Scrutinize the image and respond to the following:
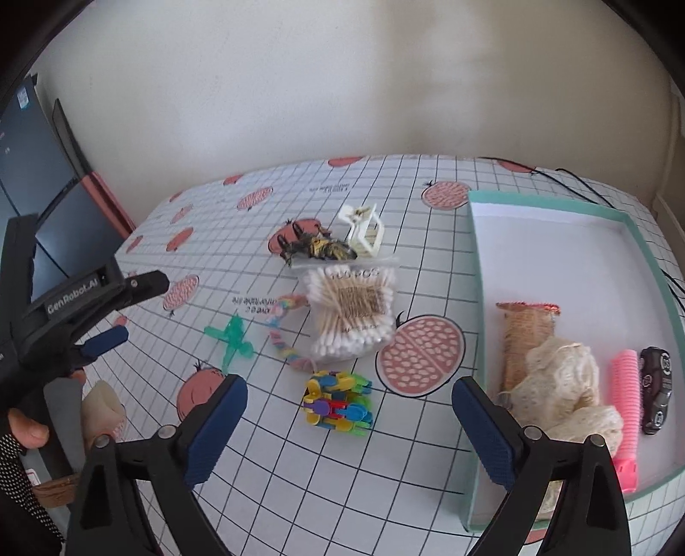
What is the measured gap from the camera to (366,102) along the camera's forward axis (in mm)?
374

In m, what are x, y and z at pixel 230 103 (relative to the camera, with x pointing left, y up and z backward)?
(0.268, 0.457, -0.433)

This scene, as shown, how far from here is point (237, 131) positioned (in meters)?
0.50

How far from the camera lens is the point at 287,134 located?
0.48 m

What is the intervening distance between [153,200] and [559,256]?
1.28 m

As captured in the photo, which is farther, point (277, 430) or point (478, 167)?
point (478, 167)

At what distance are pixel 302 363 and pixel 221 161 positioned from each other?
2.152 ft

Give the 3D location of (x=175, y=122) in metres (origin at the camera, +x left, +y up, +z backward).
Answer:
(0.491, 0.511, -0.501)

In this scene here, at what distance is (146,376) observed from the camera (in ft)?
0.80

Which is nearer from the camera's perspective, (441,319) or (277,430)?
(277,430)

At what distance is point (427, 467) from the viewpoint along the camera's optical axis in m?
0.14

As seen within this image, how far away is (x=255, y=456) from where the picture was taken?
6.54 inches

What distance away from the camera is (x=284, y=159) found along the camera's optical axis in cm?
53.5

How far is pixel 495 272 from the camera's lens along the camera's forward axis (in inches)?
8.03

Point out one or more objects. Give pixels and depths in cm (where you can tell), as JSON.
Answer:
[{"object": "ribbed tube", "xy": [626, 406]}, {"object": "box", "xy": [556, 256], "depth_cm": 19.3}, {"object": "wrapped candy", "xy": [319, 247], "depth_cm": 24.3}, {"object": "twisted strip", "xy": [287, 353], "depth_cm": 21.4}, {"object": "cotton-swab bag", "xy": [351, 312], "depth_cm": 18.2}, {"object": "colourful clips", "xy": [338, 403], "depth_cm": 14.7}]

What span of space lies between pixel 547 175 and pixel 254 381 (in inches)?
17.79

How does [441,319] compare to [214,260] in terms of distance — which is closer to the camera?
[441,319]

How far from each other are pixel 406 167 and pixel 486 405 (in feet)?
1.20
